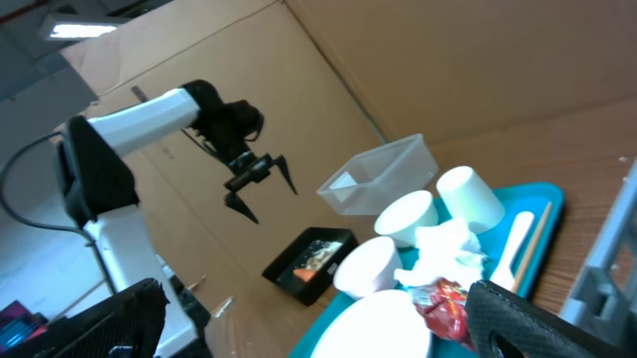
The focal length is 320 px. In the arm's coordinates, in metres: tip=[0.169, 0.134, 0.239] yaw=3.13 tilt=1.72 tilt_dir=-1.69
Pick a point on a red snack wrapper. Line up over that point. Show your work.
Red snack wrapper: pixel (439, 298)
Going straight down, the gripper lands: below the image
Gap right in the image ≈ 0.015 m
Gap up in the image ≈ 0.239 m
Image right, in the arm's axes = (cos(yaw), sin(yaw)) = (cos(3.13), sin(3.13)) = (-1.000, 0.012)
Image up, in the arm's axes = (-sin(yaw), cos(yaw)) = (-0.012, -1.000)
Move = gap right × image right + gap up × image up = 0.015 × (-1.000, 0.012) + 0.239 × (-0.012, -1.000) = (-0.018, -0.239) m
Target = tip + move = (0.169, 0.134) + (-0.018, -0.239) = (0.151, -0.105) m
Length of the move = √((-0.018)² + (-0.239)²) = 0.240 m
Already lined up (within 0.02 m)? 0.240 ≥ 0.02, so no
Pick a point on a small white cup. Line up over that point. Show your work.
Small white cup: pixel (363, 276)
Going straight down, the gripper lands: below the image
Gap right in the image ≈ -0.071 m
Gap up in the image ≈ 0.384 m
Image right, in the arm's axes = (cos(yaw), sin(yaw)) = (cos(3.13), sin(3.13)) = (-1.000, 0.012)
Image up, in the arm's axes = (-sin(yaw), cos(yaw)) = (-0.012, -1.000)
Move = gap right × image right + gap up × image up = -0.071 × (-1.000, 0.012) + 0.384 × (-0.012, -1.000) = (0.066, -0.385) m
Target = tip + move = (0.169, 0.134) + (0.066, -0.385) = (0.235, -0.251) m
Length of the move = √(0.066² + (-0.385)²) = 0.391 m
Already lined up (within 0.02 m)? 0.391 ≥ 0.02, so no
